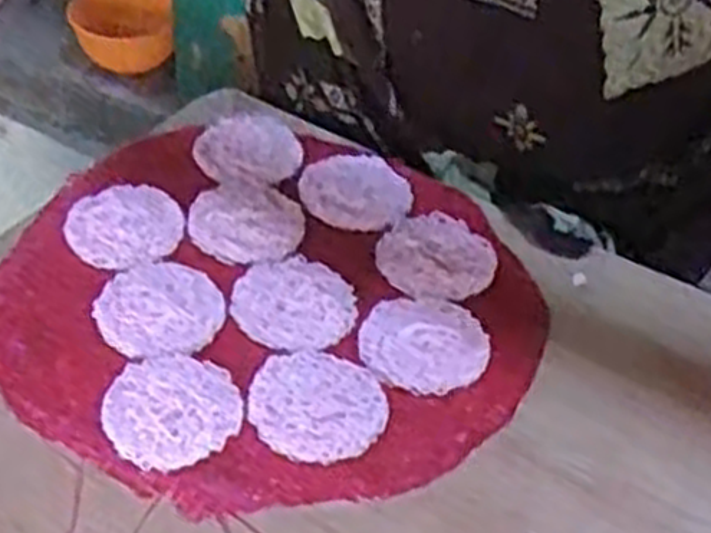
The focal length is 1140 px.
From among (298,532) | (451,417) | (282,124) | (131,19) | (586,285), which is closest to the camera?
(298,532)

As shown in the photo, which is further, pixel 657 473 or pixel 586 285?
pixel 586 285

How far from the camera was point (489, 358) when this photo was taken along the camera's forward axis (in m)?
0.702

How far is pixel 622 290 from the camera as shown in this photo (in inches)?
30.03

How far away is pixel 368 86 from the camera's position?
0.870 m

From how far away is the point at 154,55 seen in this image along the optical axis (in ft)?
3.617

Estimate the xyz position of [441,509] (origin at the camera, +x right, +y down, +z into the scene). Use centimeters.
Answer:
(4.6, 13.1, 61.6)

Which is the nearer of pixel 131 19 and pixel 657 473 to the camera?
pixel 657 473

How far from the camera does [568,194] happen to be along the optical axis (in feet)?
2.788

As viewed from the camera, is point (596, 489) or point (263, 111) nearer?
point (596, 489)

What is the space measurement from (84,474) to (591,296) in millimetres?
347

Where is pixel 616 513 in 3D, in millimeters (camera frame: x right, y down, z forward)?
(143, 135, 627)

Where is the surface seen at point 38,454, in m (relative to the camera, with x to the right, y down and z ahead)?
(-0.173, 0.102, 0.612)

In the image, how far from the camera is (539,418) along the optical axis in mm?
671

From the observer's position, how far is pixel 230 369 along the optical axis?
669mm

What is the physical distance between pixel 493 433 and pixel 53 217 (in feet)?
1.081

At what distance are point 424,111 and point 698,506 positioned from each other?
0.375 meters

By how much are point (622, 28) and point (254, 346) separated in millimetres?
307

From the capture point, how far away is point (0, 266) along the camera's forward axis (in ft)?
2.395

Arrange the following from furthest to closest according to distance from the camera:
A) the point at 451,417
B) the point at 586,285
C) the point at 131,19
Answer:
the point at 131,19 > the point at 586,285 > the point at 451,417

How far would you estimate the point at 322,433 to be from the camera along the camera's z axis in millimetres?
642

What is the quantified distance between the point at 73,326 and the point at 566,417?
0.984 ft

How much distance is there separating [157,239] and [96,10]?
1.288ft
